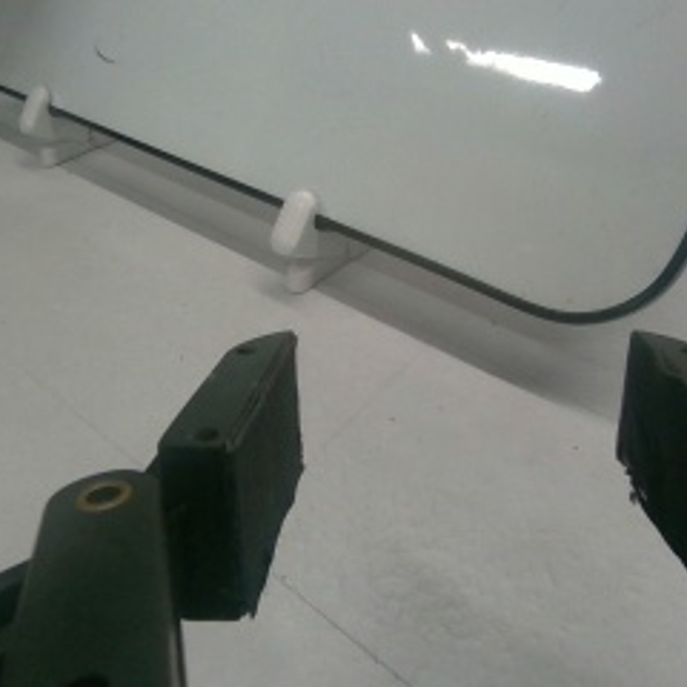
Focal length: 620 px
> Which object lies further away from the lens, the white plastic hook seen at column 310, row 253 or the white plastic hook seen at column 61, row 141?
white plastic hook seen at column 61, row 141
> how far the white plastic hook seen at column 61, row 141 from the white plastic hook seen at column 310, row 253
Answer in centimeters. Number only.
16.9
